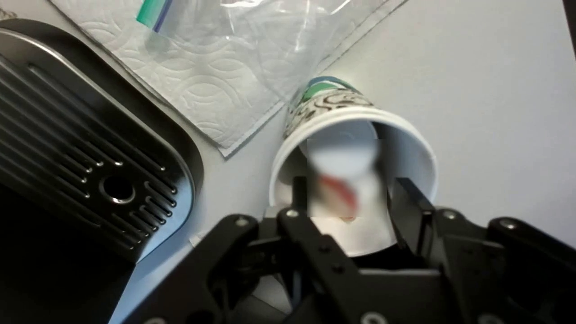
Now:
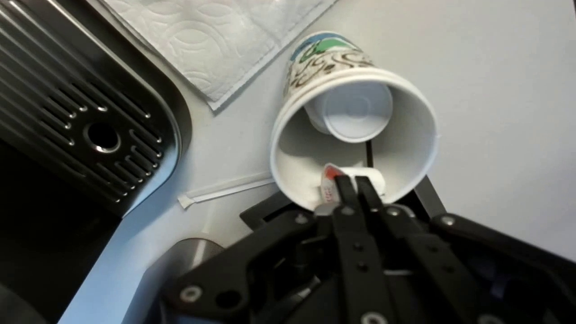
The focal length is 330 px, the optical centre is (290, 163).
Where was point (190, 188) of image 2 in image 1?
[201, 229]
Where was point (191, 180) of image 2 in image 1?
[202, 221]
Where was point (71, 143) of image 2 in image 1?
[87, 196]
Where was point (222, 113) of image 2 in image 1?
[233, 158]
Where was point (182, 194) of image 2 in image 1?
[193, 235]
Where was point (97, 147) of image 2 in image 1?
[113, 199]
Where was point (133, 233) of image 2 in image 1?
[144, 272]
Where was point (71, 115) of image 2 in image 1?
[87, 170]
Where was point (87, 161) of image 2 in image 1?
[102, 212]
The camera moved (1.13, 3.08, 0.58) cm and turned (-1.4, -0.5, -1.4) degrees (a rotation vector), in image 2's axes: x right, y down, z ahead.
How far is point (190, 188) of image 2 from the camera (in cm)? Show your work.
Same point in image 1: (201, 229)
Lens distortion: small
Without the rotation = (201, 229) rotated by (1.4, 0.5, 1.4) degrees = (203, 218)
Parallax in y = 218 - 188 = 30 px
Pixels from centre = 218 - 163 = 55 px
Depth = (focal length · move down - pixels from centre · move ahead) / parallax = (330 · 3.08 - 55 · 0.58) / 30 = (1016.4 - 31.9) / 30 = 984.5 / 30 = 32.8 cm
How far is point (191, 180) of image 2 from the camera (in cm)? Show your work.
Same point in image 1: (202, 221)
Lens distortion: small
Without the rotation = (202, 221) rotated by (1.4, 0.5, 1.4) degrees = (204, 210)
Parallax in y = 210 - 180 = 30 px
Pixels from centre = 210 - 163 = 47 px
Depth = (focal length · move down - pixels from centre · move ahead) / parallax = (330 · 3.08 - 47 · 0.58) / 30 = (1016.4 - 27.26) / 30 = 989.14 / 30 = 33.0 cm
